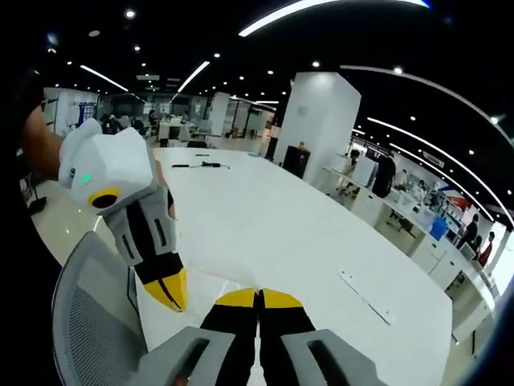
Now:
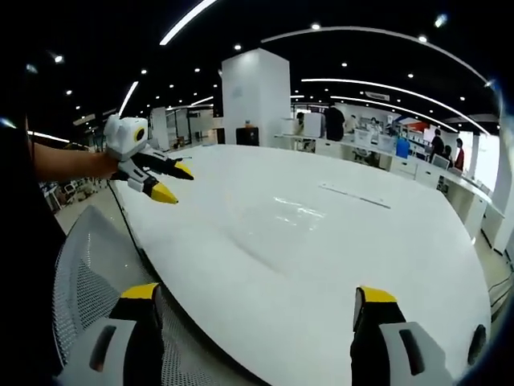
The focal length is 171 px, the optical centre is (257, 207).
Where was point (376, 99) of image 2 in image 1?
[431, 161]
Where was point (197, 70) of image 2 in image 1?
[270, 72]
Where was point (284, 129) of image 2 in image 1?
[335, 164]
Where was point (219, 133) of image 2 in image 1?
[271, 143]
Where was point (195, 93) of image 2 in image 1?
[262, 93]
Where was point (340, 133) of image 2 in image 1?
[386, 189]
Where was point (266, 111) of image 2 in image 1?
[323, 139]
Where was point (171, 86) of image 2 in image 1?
[241, 78]
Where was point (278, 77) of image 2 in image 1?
[345, 109]
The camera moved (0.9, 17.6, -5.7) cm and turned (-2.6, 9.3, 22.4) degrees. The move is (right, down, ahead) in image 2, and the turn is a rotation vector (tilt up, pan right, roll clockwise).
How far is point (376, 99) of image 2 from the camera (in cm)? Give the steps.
Match in image 1: (431, 161)
Lens distortion: too large to triangulate
Estimated depth ~ 405.7 cm
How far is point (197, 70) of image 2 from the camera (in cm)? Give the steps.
Match in image 1: (270, 72)
Lens distortion: too large to triangulate
Estimated depth ~ 295.2 cm
